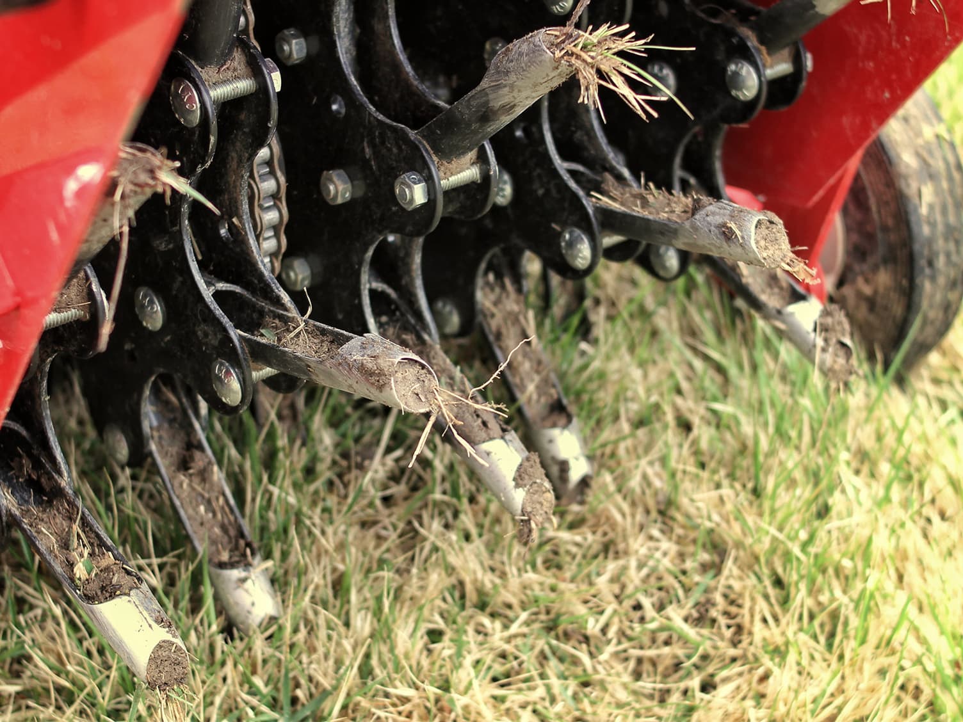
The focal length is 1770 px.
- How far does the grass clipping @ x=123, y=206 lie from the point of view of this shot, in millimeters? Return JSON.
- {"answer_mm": 556}
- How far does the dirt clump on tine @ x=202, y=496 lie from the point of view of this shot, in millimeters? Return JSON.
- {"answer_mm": 778}
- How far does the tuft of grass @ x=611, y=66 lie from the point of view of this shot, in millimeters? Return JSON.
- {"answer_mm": 584}
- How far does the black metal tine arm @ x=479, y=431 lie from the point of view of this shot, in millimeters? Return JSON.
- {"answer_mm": 719}
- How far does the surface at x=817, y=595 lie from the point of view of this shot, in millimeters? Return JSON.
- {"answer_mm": 820}
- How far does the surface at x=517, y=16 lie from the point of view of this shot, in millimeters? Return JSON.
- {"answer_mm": 763}
